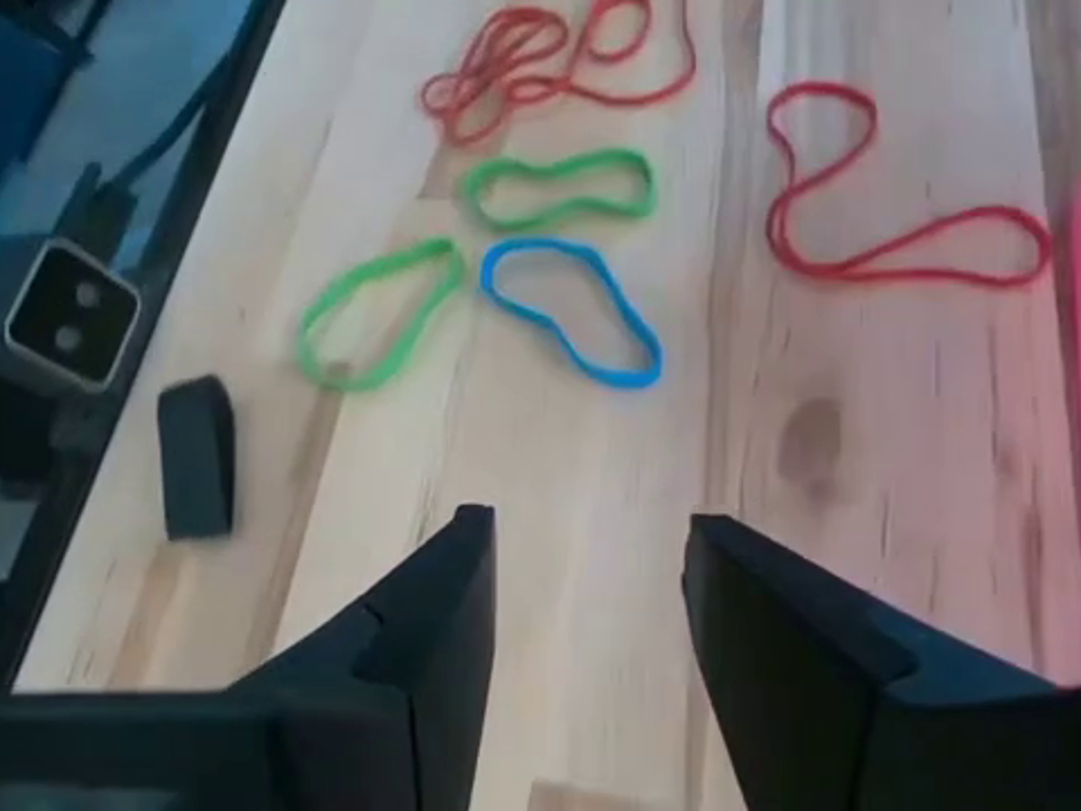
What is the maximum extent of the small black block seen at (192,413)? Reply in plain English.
Approximately 53 millimetres.
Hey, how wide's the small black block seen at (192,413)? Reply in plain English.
Approximately 22 millimetres.
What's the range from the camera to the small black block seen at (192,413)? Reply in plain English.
About 248 millimetres from the camera.
